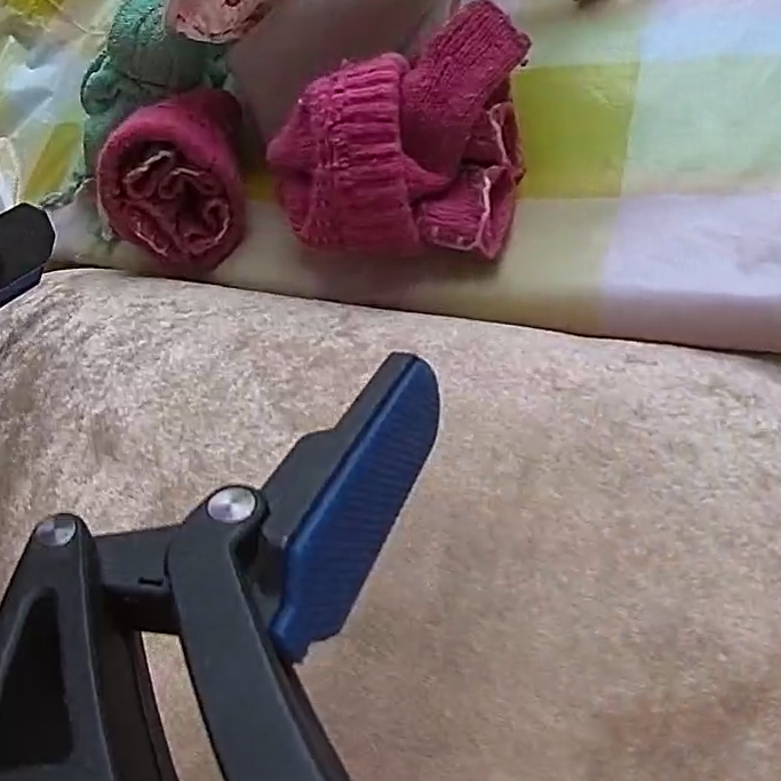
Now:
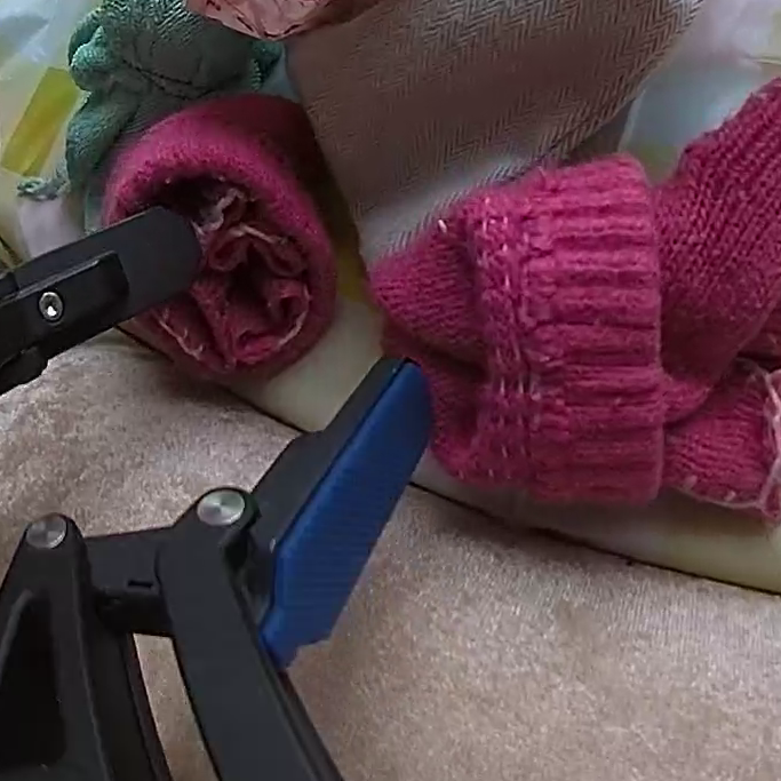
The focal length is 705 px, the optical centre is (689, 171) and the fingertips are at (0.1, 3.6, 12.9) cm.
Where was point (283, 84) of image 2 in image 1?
[227, 83]
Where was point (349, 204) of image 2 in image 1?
[265, 140]
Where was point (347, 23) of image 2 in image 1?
[257, 25]
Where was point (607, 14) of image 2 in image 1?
out of view
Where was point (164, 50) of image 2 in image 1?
[149, 62]
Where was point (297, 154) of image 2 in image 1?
[217, 118]
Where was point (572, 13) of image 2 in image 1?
out of view
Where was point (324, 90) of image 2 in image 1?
[246, 67]
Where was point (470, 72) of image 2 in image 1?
[325, 40]
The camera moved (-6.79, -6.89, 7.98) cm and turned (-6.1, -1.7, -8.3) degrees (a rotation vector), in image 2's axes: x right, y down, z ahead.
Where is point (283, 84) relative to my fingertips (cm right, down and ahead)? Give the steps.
Same point in image 1: (227, 83)
Lens distortion: too large to triangulate
Depth ≈ 18.5 cm
Right of the camera ≈ -12.2 cm
Down from the camera ≈ -2.6 cm
Offset = (right, down, depth) - fingertips = (-12.2, -2.6, 18.5) - (0.1, 3.6, 12.9) = (-12.3, -6.2, 5.6) cm
Would the fingertips close on that exact spot? no
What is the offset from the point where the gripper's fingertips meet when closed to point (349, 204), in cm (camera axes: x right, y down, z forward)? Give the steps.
Same point in image 1: (265, 140)
Lens distortion: too large to triangulate
Depth ≈ 15.4 cm
Right of the camera ≈ -8.1 cm
Down from the camera ≈ 0.8 cm
Offset = (right, down, depth) - fingertips = (-8.1, 0.8, 15.4) - (0.1, 3.6, 12.9) = (-8.2, -2.8, 2.5) cm
Would the fingertips close on that exact spot? no
